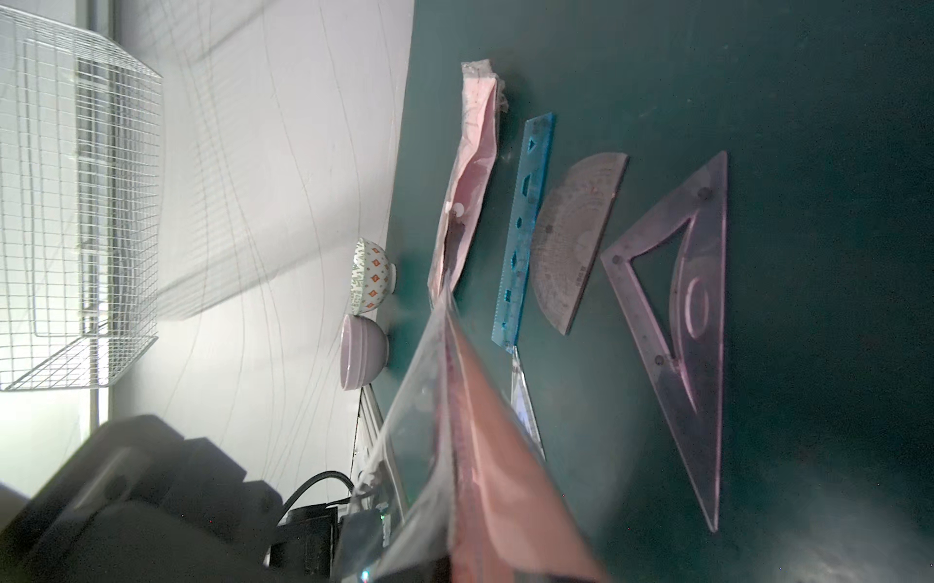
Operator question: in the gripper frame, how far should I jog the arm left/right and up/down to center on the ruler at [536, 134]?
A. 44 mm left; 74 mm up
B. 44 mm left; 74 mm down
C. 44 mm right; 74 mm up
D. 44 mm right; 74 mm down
C.
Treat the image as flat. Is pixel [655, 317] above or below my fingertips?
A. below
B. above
B.
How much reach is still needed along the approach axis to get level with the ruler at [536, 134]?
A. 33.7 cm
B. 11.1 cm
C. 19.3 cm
C.
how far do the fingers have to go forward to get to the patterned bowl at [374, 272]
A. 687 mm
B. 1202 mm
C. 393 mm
C.
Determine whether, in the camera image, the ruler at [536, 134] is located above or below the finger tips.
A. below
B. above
B.
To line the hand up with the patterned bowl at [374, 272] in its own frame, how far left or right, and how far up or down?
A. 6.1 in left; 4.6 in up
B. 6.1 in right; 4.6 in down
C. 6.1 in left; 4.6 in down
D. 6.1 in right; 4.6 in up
C.
